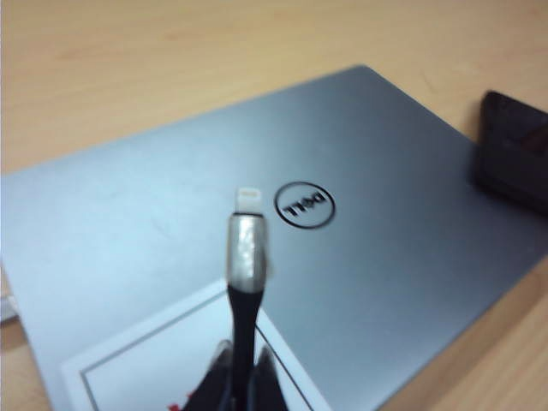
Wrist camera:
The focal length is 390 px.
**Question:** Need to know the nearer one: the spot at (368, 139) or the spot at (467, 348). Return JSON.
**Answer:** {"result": "spot at (467, 348)"}

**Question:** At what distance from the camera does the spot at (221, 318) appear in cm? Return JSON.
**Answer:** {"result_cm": 19.3}

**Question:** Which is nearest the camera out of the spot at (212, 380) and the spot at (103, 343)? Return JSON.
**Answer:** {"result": "spot at (212, 380)"}

